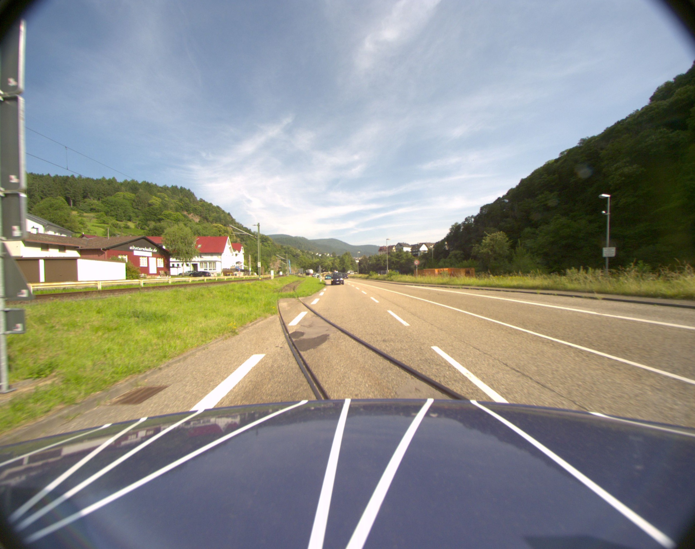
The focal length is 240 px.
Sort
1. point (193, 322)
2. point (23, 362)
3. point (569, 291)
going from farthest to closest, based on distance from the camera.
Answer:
point (569, 291) > point (193, 322) > point (23, 362)

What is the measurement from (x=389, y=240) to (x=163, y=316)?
146 feet

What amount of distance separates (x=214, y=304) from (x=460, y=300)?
12.0 m

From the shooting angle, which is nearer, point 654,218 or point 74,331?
point 74,331

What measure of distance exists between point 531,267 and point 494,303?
105ft

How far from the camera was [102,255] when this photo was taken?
38.9m

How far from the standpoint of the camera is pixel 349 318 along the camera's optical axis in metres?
9.12

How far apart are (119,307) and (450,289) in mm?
19571

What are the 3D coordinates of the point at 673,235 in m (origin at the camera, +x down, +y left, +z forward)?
(-10.87, -84.16, 63.18)

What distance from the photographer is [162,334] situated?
19.6ft

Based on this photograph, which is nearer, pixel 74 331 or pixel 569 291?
pixel 74 331

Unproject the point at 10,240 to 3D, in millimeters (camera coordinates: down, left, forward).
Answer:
(-452, 4122, 2970)

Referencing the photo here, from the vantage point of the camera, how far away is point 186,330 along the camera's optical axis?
6706 mm

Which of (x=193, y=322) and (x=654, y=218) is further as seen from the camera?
(x=654, y=218)

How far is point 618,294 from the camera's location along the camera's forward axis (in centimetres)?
1058

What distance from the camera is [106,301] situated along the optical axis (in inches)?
373

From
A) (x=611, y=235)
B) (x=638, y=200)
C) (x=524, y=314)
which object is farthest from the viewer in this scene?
(x=611, y=235)

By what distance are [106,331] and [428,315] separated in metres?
9.10

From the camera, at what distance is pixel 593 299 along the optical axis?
10309 millimetres

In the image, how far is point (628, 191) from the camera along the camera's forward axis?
70544mm

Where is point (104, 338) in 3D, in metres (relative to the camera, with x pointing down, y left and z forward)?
(1.36, 5.47, 5.46)

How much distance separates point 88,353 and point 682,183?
106 meters

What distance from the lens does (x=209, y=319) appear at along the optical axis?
8.01 meters
